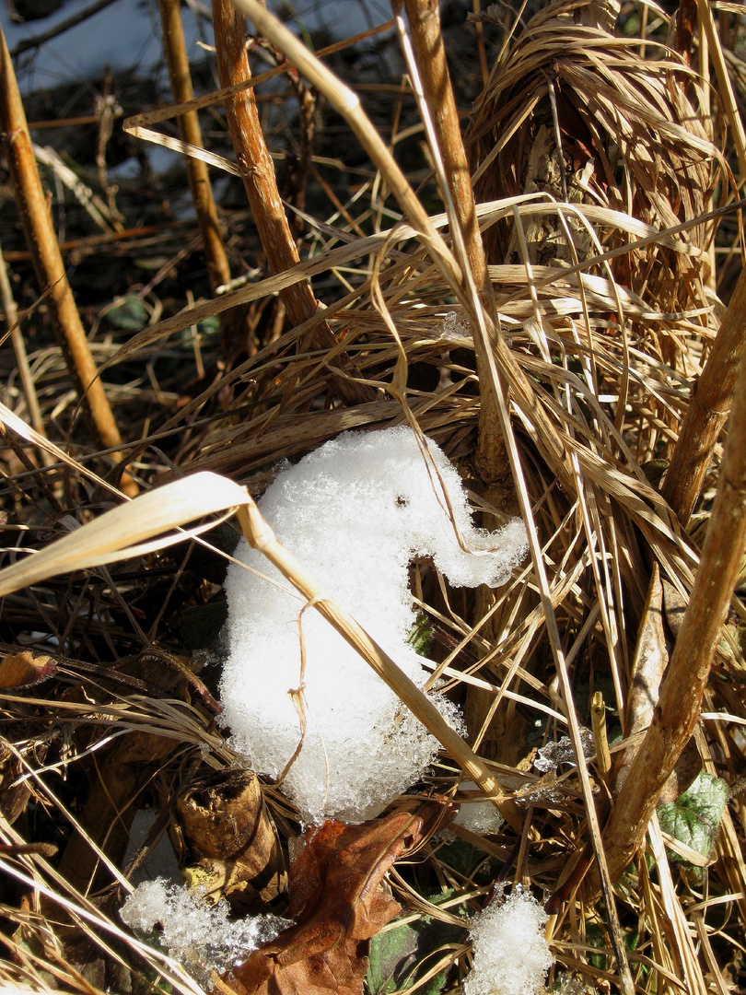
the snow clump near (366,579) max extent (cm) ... 14
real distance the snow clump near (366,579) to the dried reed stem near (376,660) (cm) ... 7
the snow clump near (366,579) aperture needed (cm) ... 9
